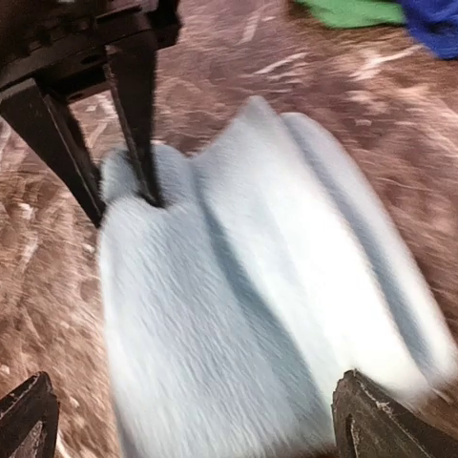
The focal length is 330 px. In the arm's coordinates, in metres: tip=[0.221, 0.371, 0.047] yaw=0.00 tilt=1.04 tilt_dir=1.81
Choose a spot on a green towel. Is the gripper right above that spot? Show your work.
Green towel: at (338, 13)
Where the gripper would land: (195, 395)
Error right in the picture ≈ 0.111 m
Error up in the picture ≈ 0.235 m
Picture right, in the arm's axes = (cos(yaw), sin(yaw)) = (cos(0.00), sin(0.00)) = (1.000, 0.000)
Picture up, in the arm's axes = (-sin(yaw), cos(yaw)) = (0.000, 1.000)
Move = error right × picture right + error up × picture up = 0.111 × (1.000, 0.000) + 0.235 × (0.000, 1.000) = (0.111, 0.235) m
New position = tip + move = (0.221, 0.371) + (0.111, 0.235) = (0.332, 0.606) m
Length of the move = √(0.111² + 0.235²) = 0.260 m
Lined up (within 0.02 m)? 0.260 ≥ 0.02, so no
